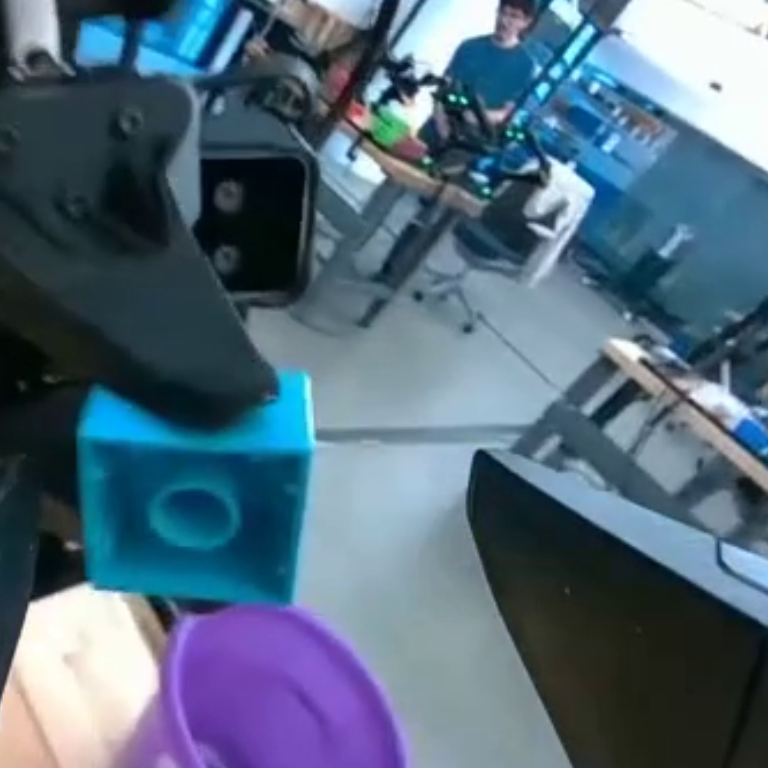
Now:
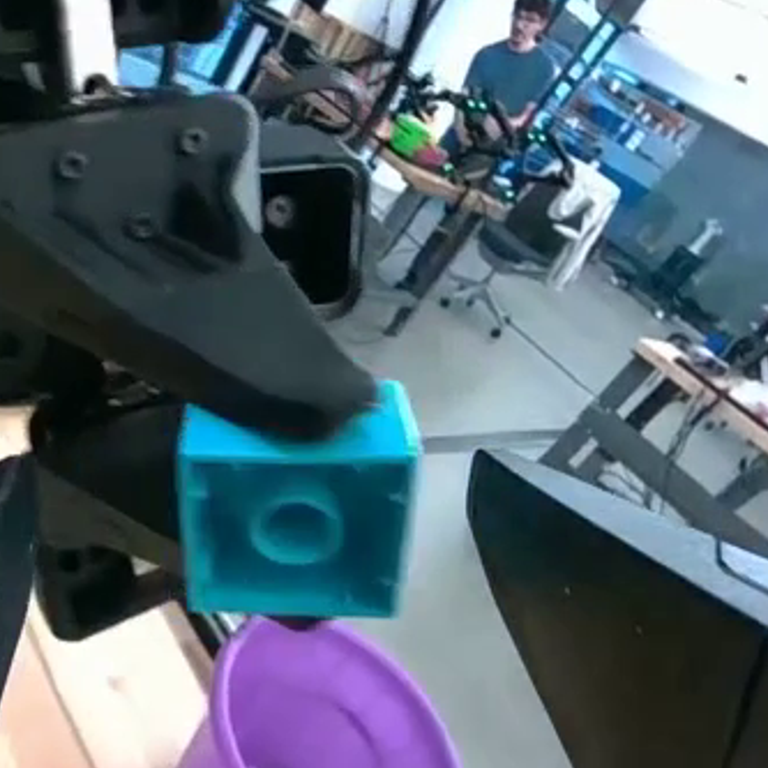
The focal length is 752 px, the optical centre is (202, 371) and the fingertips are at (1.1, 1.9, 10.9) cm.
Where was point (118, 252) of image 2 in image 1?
[47, 230]
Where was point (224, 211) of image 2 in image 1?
[156, 194]
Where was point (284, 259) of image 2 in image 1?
[230, 244]
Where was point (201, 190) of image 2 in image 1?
[135, 171]
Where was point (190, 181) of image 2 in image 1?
[125, 161]
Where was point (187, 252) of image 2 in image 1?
[118, 233]
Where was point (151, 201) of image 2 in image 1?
[85, 180]
